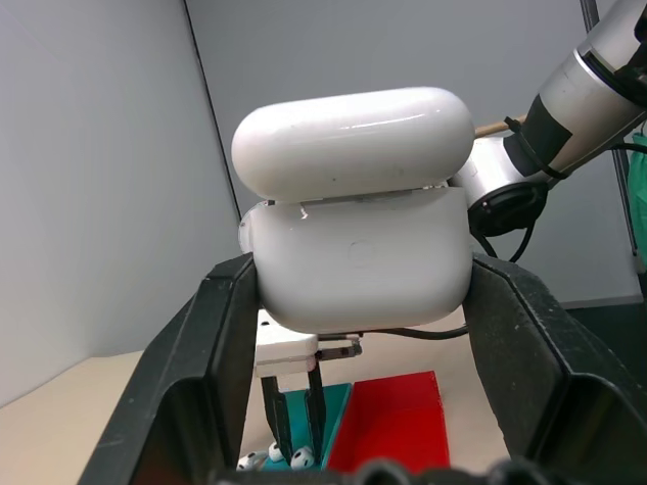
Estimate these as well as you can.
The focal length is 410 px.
nearer the camera, pixel [418, 378] or pixel [237, 295]: pixel [237, 295]
nearer the camera, pixel [548, 366] or pixel [47, 385]: pixel [548, 366]
pixel [522, 332] camera distance (cm): 7
pixel [301, 182] camera distance (cm): 8
line length pixel [47, 385] to pixel [237, 398] (cm): 89
